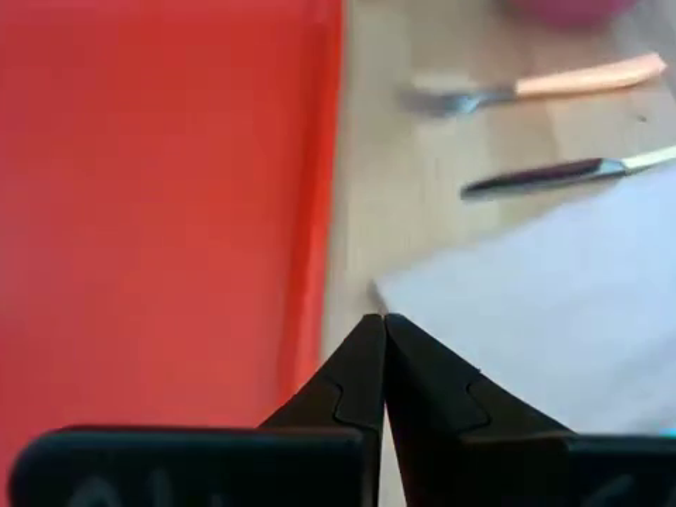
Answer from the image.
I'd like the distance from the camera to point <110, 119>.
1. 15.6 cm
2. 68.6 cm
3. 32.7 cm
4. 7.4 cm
3
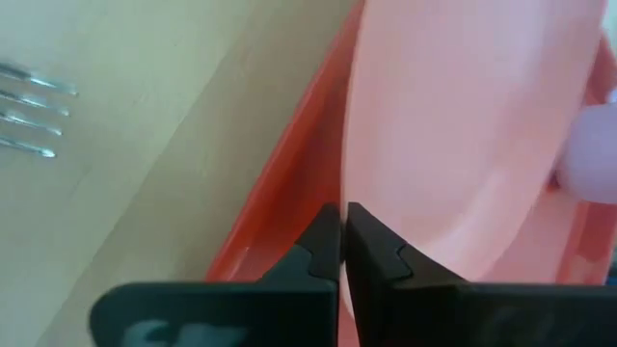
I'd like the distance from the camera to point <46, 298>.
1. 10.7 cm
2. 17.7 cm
1
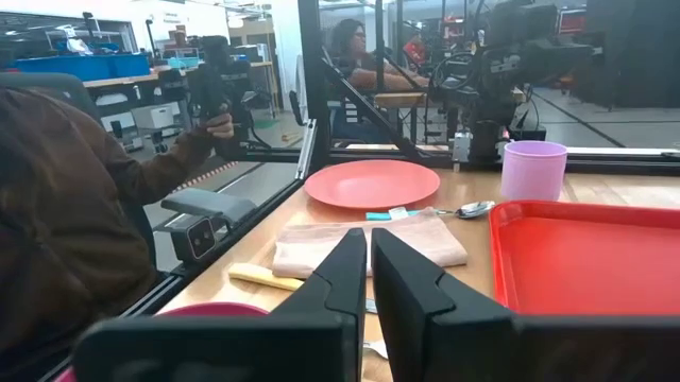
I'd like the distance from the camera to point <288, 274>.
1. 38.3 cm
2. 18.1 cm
1
